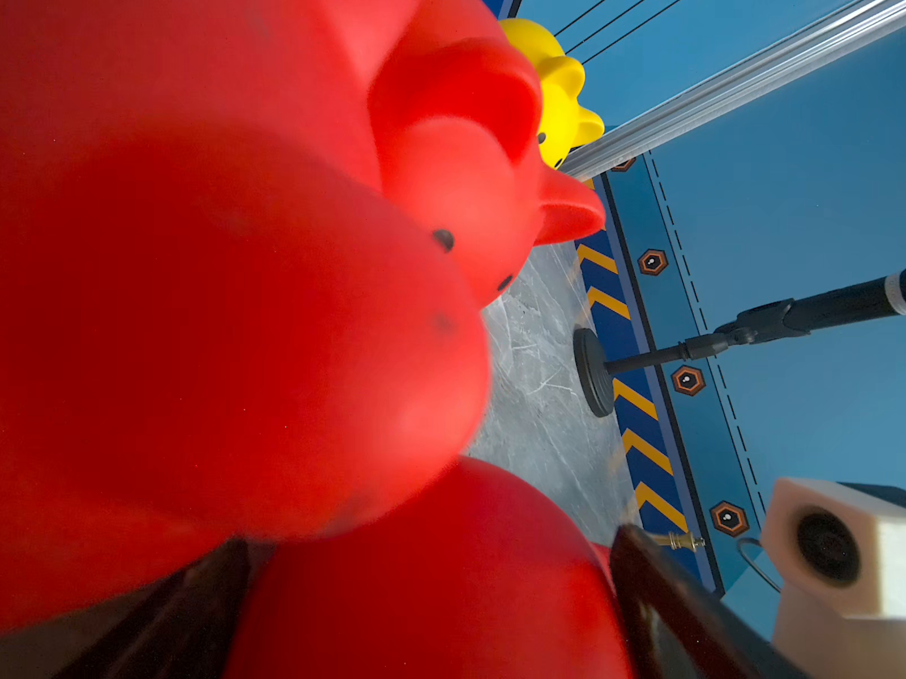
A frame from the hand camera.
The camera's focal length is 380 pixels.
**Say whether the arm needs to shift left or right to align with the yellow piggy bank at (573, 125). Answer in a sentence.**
To reach the yellow piggy bank at (573, 125), the hand has to go right.

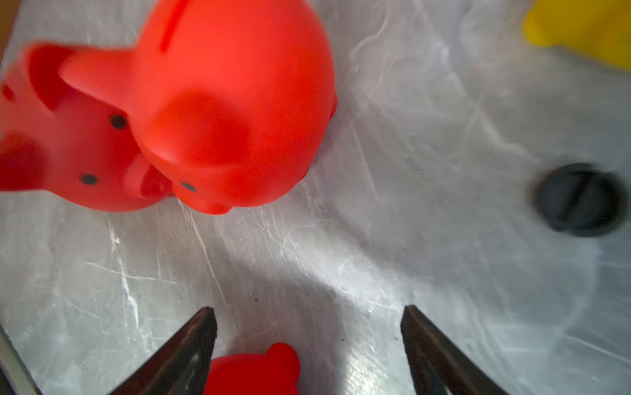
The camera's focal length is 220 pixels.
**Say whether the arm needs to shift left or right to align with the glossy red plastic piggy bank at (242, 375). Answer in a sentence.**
To reach the glossy red plastic piggy bank at (242, 375), the hand has to go left.

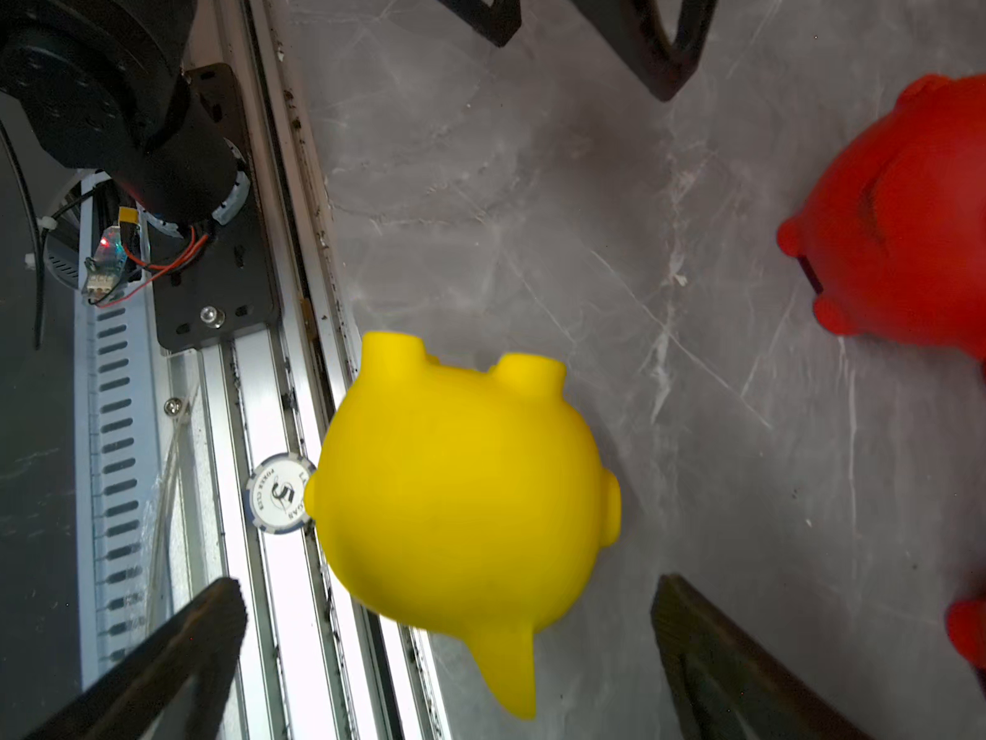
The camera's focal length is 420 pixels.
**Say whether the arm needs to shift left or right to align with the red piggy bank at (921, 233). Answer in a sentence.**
To reach the red piggy bank at (921, 233), the hand has to go right.

